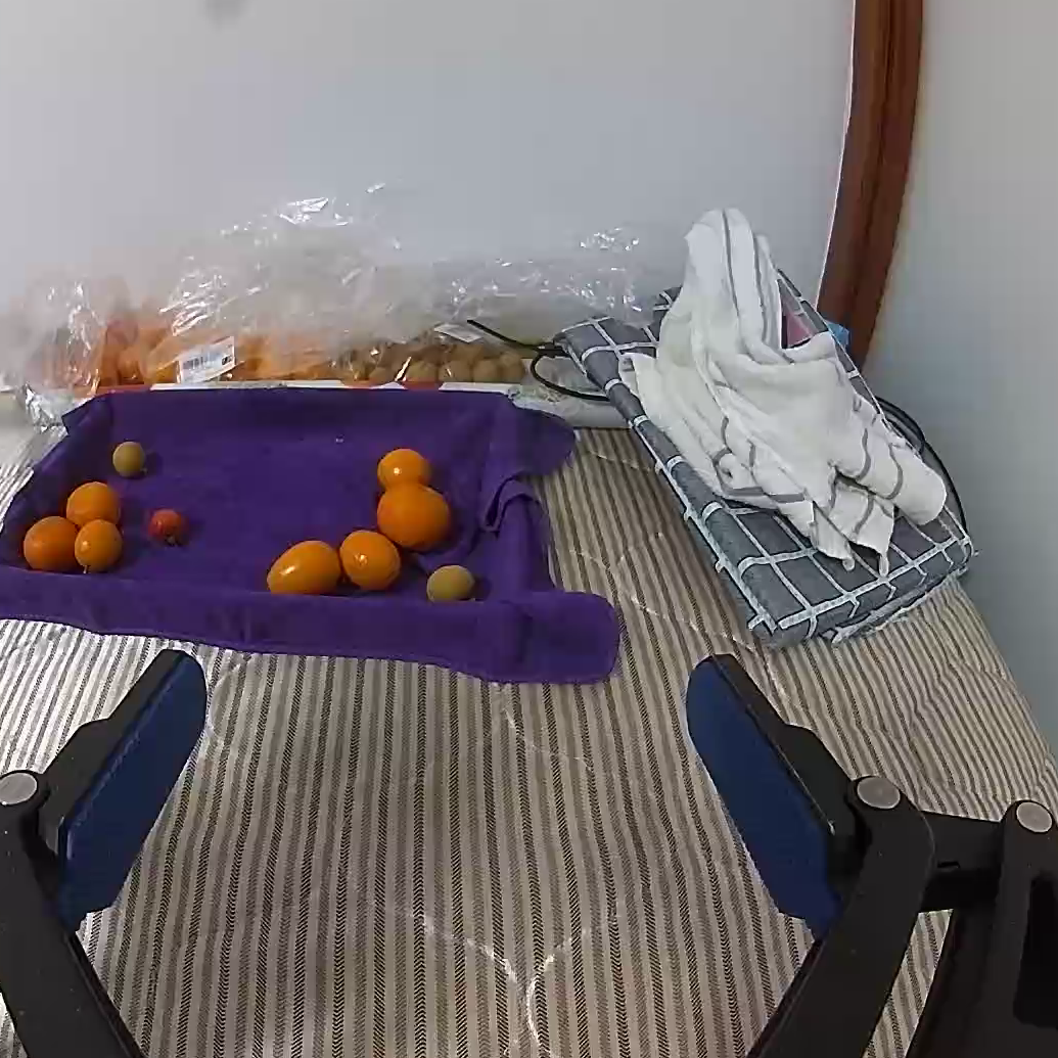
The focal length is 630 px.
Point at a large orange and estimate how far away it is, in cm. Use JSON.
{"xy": [414, 514], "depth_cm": 35.8}
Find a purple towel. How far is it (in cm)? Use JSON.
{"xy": [267, 468], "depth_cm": 44.0}
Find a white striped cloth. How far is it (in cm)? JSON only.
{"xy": [403, 888], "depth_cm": 22.4}
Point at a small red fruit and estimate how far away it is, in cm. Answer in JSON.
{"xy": [170, 529], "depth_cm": 37.1}
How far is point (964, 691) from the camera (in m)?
0.277
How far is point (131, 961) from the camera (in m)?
0.183
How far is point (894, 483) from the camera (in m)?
0.338
